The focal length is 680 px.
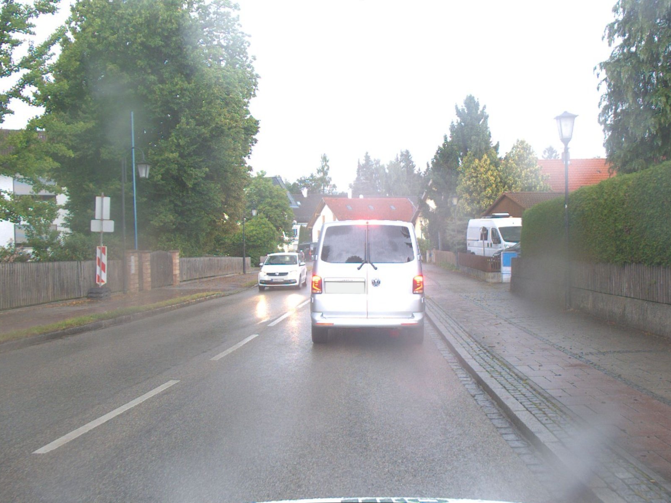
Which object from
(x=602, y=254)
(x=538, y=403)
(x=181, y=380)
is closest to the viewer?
(x=538, y=403)

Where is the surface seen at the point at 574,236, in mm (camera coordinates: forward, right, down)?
(14706, 5254, -317)

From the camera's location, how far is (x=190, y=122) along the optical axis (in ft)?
93.8

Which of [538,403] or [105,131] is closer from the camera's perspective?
[538,403]

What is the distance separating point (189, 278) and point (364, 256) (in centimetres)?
2213

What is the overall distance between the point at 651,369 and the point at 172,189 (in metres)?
24.7

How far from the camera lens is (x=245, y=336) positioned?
487 inches

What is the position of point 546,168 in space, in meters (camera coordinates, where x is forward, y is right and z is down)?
(50.10, 15.79, -5.91)

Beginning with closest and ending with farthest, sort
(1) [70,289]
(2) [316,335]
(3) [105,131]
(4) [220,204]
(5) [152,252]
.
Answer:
(2) [316,335], (1) [70,289], (5) [152,252], (3) [105,131], (4) [220,204]

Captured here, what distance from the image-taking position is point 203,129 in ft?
93.6

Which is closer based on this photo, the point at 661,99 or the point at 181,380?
the point at 181,380

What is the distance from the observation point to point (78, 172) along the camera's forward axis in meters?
28.8

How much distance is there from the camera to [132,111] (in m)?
28.1

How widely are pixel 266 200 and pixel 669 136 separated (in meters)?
54.3

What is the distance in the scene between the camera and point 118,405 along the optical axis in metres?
6.87

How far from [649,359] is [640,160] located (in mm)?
7916

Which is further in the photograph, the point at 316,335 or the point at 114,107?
the point at 114,107

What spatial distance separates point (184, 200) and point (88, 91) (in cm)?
563

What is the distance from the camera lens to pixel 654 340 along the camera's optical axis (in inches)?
377

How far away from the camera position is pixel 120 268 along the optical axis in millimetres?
22555

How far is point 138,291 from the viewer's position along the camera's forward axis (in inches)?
948

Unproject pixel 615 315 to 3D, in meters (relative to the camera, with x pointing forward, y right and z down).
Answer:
(12.22, 5.11, 1.12)

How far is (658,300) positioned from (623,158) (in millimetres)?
5767
